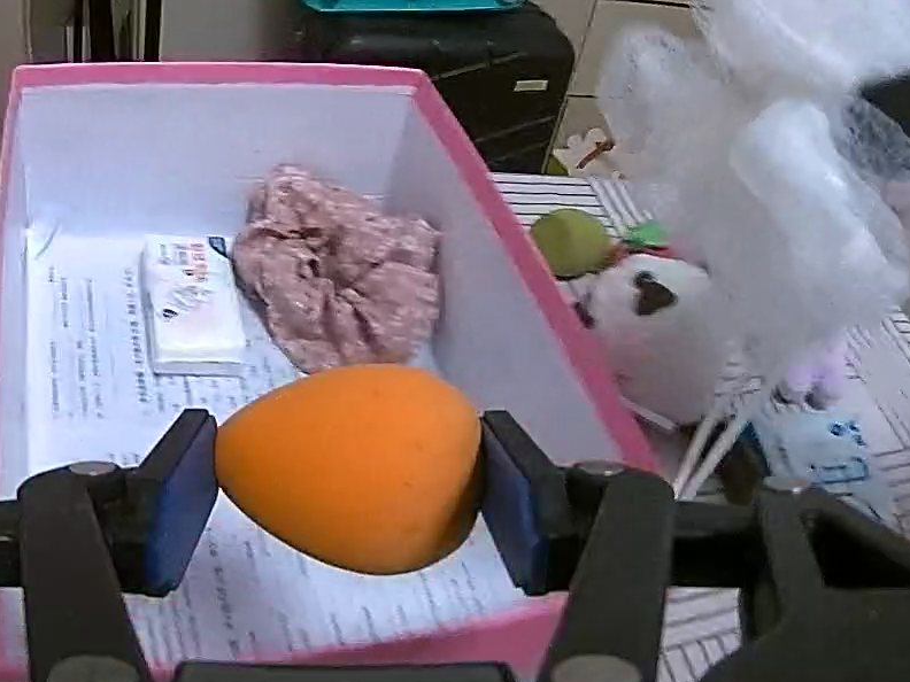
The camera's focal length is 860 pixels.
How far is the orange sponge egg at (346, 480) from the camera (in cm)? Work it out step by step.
Real size ≈ 3.4 cm
Edge pixels: (346, 367), (346, 568)
Size in the image = 568 − 367 = 201 px
Depth = focal length × real size ÷ size in the image = 860 × 3.4 ÷ 201 = 14.5 cm
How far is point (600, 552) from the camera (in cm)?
8.3
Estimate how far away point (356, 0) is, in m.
0.973
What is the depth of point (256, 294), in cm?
41.5
